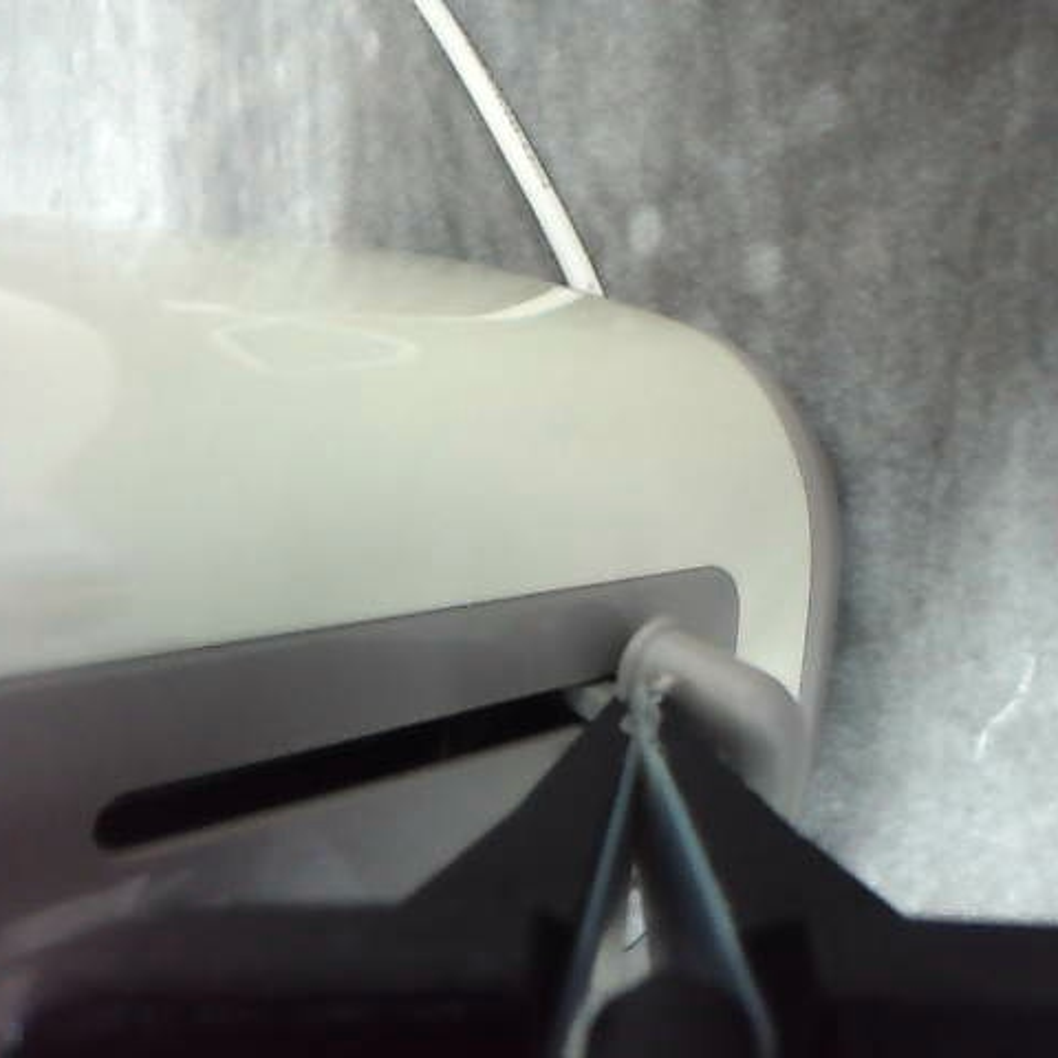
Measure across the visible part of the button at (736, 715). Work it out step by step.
Actual size ~ 3.1 cm
Opposite edges: (629, 639), (809, 767)
Size in pixels = sqrt((809 - 629)**2 + (767 - 639)**2) = 221 px
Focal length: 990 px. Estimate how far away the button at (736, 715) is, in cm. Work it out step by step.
Distance from the camera = focal length * actual size / size in pixels = 990 * 3.1 / 221 = 13.9 cm
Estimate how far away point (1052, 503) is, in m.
0.169
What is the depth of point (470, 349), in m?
0.139
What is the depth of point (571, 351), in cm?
15.3
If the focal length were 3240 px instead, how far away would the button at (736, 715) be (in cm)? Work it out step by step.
Distance from the camera = focal length * actual size / size in pixels = 3240 * 3.1 / 221 = 45.4 cm
